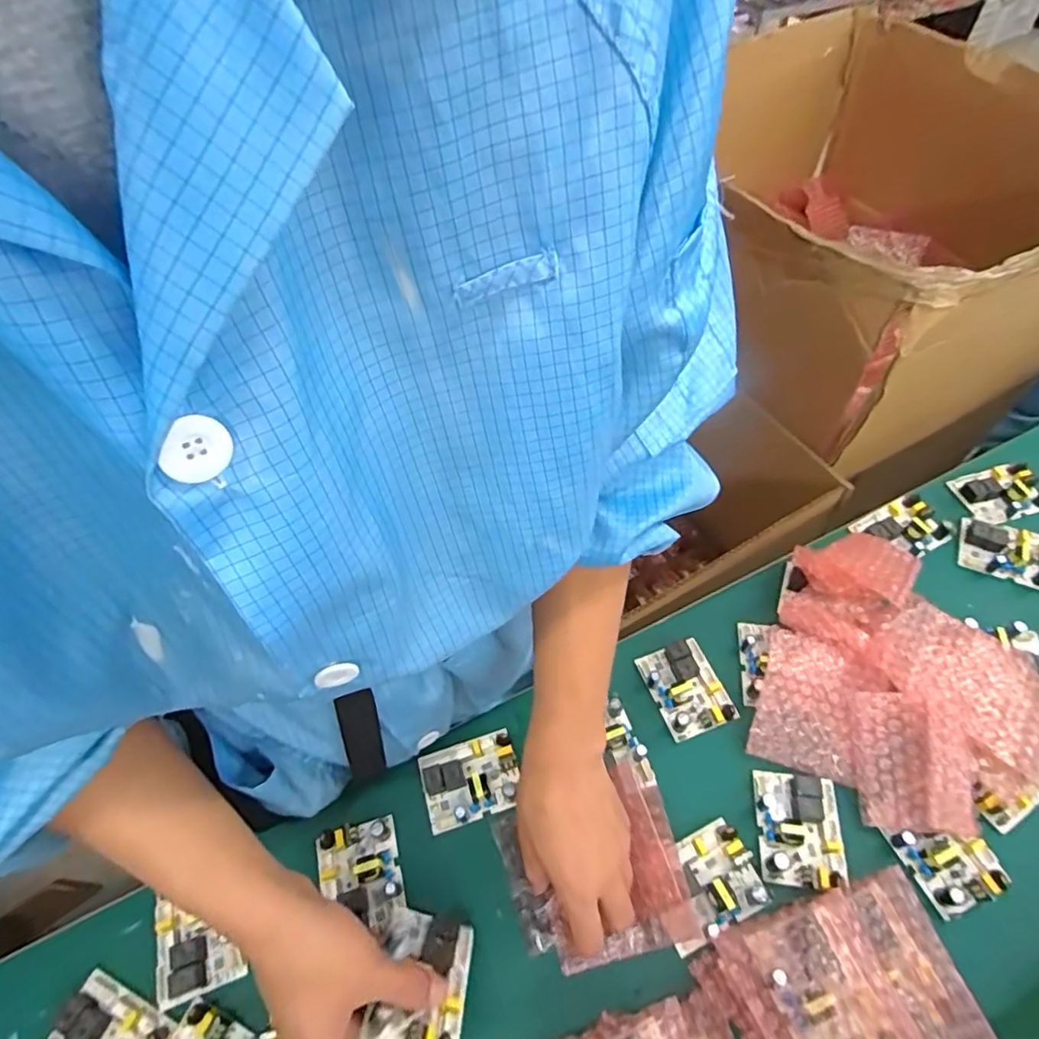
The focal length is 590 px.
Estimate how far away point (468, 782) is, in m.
0.48
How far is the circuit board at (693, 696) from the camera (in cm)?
52.9
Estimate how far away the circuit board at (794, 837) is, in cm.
45.7
